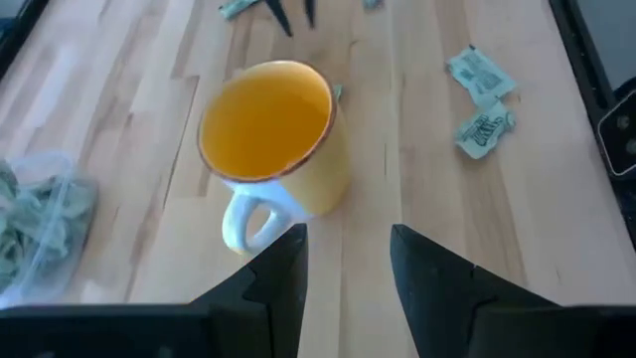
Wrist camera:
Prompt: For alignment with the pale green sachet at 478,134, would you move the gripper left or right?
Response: Right.

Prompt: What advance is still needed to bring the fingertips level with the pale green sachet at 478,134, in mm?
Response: Approximately 154 mm.

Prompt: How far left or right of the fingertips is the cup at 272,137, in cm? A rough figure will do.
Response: Left: 5 cm.

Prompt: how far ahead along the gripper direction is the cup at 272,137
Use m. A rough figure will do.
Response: Approximately 0.13 m.

